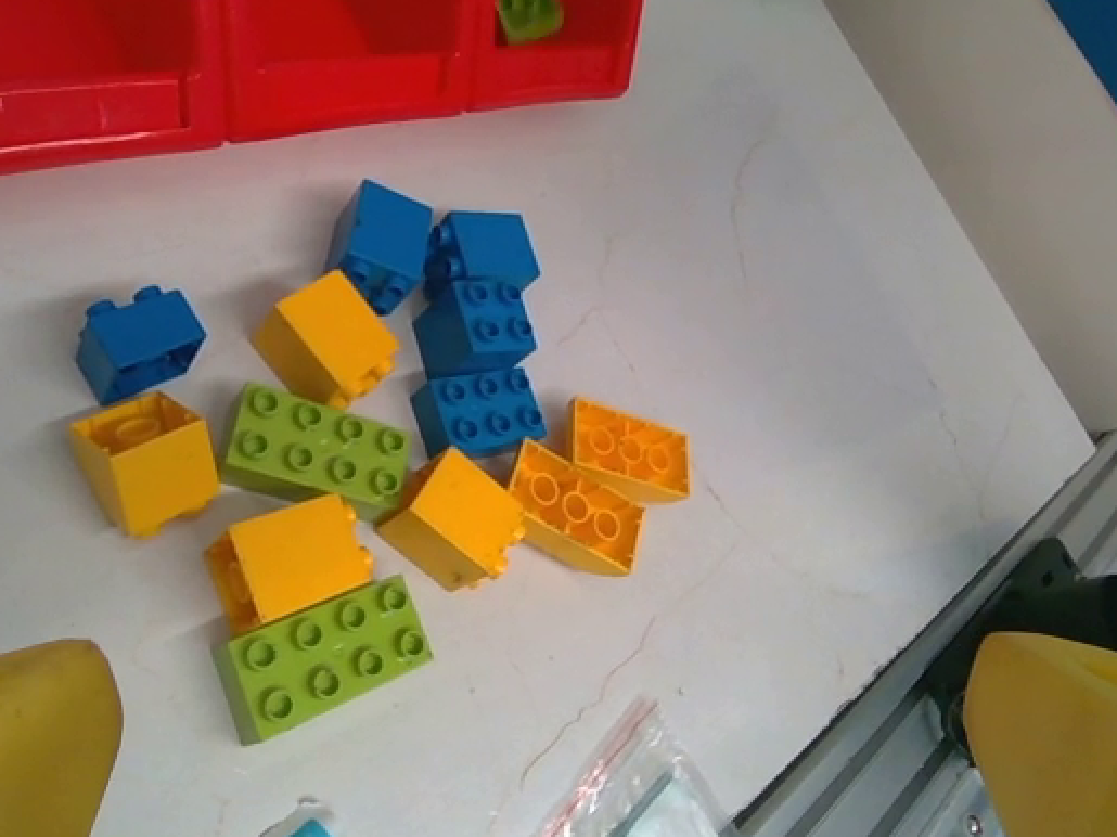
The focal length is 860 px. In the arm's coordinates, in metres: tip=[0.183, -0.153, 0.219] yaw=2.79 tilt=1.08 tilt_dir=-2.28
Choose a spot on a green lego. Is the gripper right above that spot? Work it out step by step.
Green lego: at (304, 664)
Spot straight below the gripper: (154, 789)
Error right in the picture: about 0.034 m
Error up in the picture: about 0.035 m
Picture right, in the arm's axes = (cos(yaw), sin(yaw)) = (cos(2.79), sin(2.79)) = (-0.939, 0.344)
Picture up, in the arm's axes = (-sin(yaw), cos(yaw)) = (-0.344, -0.939)
Move = error right * picture right + error up * picture up = 0.034 * (-0.939, 0.344) + 0.035 * (-0.344, -0.939) = (-0.044, -0.021) m
New position = tip + move = (0.183, -0.153) + (-0.044, -0.021) = (0.139, -0.174) m
Distance to move = sqrt((-0.044)^2 + (-0.021)^2) = 0.049 m
Lined up (within 0.02 m)? 0.049 >= 0.02, so no
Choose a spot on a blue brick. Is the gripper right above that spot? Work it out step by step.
Blue brick: at (137, 345)
Spot straight below the gripper: (154, 789)
Error right in the picture: about -0.036 m
Error up in the picture: about 0.123 m
Picture right, in the arm's axes = (cos(yaw), sin(yaw)) = (cos(2.79), sin(2.79)) = (-0.939, 0.344)
Picture up, in the arm's axes = (-sin(yaw), cos(yaw)) = (-0.344, -0.939)
Move = error right * picture right + error up * picture up = -0.036 * (-0.939, 0.344) + 0.123 * (-0.344, -0.939) = (-0.009, -0.128) m
New position = tip + move = (0.183, -0.153) + (-0.009, -0.128) = (0.174, -0.281) m
Distance to move = sqrt((-0.009)^2 + (-0.128)^2) = 0.128 m
Lined up (within 0.02 m)? 0.128 >= 0.02, so no
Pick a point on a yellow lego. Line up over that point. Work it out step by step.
Yellow lego: at (146, 458)
Spot straight below the gripper: (154, 789)
Error right in the picture: about -0.025 m
Error up in the picture: about 0.089 m
Picture right, in the arm's axes = (cos(yaw), sin(yaw)) = (cos(2.79), sin(2.79)) = (-0.939, 0.344)
Picture up, in the arm's axes = (-sin(yaw), cos(yaw)) = (-0.344, -0.939)
Move = error right * picture right + error up * picture up = -0.025 * (-0.939, 0.344) + 0.089 * (-0.344, -0.939) = (-0.007, -0.092) m
New position = tip + move = (0.183, -0.153) + (-0.007, -0.092) = (0.176, -0.245) m
Distance to move = sqrt((-0.007)^2 + (-0.092)^2) = 0.092 m
Lined up before moving (within 0.02 m)? 0.092 >= 0.02, so no
